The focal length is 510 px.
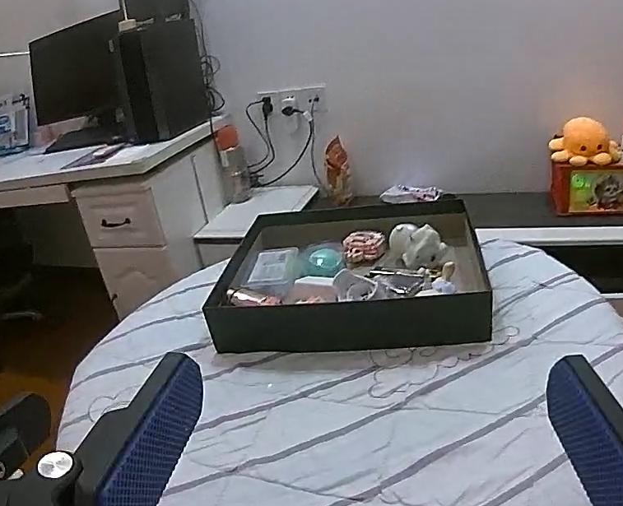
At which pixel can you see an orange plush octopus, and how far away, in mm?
(584, 140), 1252 mm

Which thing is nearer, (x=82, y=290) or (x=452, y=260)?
(x=452, y=260)

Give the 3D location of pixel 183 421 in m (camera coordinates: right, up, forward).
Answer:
(-0.029, -0.037, 0.106)

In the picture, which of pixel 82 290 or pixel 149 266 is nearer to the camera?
pixel 149 266

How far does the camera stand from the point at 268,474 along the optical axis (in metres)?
0.357

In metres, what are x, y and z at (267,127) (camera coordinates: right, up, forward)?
(-0.158, 0.435, 1.743)

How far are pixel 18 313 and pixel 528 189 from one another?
2.164 metres

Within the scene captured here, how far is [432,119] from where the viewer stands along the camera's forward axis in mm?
1573

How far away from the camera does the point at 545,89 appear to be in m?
1.418

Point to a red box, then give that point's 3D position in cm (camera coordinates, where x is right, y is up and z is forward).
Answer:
(607,188), at (84.8, 18.2, 127.6)

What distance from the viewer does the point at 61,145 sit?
1.810 metres

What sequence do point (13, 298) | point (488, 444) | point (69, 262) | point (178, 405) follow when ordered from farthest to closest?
point (69, 262) > point (13, 298) > point (488, 444) > point (178, 405)

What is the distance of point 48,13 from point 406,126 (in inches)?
63.76

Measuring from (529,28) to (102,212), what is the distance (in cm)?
141.5

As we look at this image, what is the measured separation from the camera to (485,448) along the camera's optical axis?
1.112ft

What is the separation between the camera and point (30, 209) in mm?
2306

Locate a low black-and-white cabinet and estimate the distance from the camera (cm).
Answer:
[603, 233], 122.1 cm

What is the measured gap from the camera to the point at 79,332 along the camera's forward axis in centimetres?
196.3

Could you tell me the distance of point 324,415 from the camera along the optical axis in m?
0.406

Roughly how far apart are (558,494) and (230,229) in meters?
1.370
